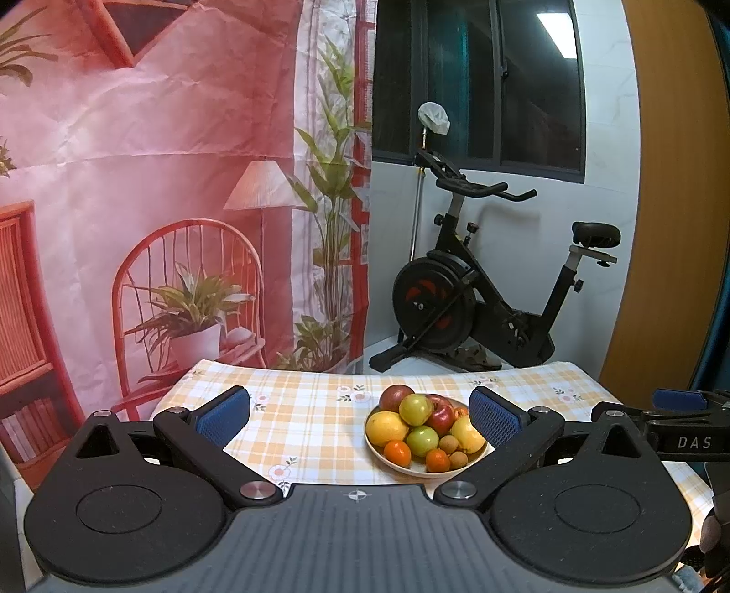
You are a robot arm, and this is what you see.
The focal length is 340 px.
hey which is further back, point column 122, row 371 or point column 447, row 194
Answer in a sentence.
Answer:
My answer is point column 447, row 194.
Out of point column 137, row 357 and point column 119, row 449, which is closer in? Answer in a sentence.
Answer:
That would be point column 119, row 449.
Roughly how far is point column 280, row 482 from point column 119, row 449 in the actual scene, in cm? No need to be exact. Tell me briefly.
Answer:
Around 40 cm, point to point.
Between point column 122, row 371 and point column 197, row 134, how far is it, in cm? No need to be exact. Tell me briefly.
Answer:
~51 cm
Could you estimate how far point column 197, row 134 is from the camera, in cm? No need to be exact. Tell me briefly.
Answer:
Around 59 cm.
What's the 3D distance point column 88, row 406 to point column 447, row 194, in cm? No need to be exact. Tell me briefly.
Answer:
Close to 182 cm.
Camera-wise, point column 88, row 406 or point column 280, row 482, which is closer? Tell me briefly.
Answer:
Point column 280, row 482.
